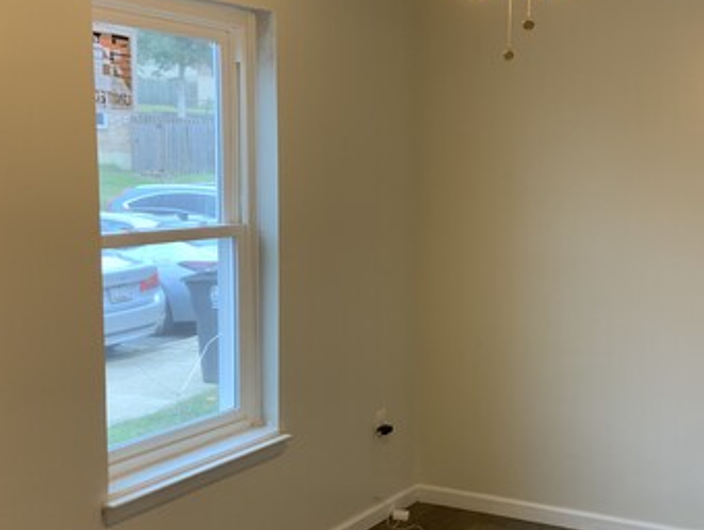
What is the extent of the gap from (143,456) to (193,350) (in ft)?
1.37

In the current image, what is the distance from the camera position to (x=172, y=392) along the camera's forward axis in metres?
3.50

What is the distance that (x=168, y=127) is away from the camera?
337cm

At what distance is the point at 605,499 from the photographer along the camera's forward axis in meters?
4.27

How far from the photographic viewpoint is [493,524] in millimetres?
4409

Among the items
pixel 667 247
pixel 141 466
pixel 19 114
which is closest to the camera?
pixel 19 114

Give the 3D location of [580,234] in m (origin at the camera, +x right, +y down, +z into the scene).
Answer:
(0.92, -0.12, 4.23)

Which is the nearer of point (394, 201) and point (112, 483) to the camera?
point (112, 483)

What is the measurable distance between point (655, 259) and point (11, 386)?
2.45 metres

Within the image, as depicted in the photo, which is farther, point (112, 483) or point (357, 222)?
point (357, 222)

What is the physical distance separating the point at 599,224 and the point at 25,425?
236 cm

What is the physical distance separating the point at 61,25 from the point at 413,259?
210 cm

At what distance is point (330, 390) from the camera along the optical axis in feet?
13.3

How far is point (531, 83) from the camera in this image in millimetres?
4288

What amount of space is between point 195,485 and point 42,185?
111cm

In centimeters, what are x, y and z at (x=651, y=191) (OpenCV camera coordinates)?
(116, -28, 406)

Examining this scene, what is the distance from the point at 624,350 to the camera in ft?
13.7

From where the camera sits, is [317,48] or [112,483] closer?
[112,483]

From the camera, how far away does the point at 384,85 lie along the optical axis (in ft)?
14.0

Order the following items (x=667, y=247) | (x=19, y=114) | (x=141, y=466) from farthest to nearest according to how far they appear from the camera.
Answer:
(x=667, y=247) > (x=141, y=466) > (x=19, y=114)

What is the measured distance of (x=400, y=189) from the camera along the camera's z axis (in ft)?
14.5

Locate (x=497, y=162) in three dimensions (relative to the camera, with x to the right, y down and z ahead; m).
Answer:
(0.61, -0.42, 4.39)

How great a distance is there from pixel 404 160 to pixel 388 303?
60 centimetres
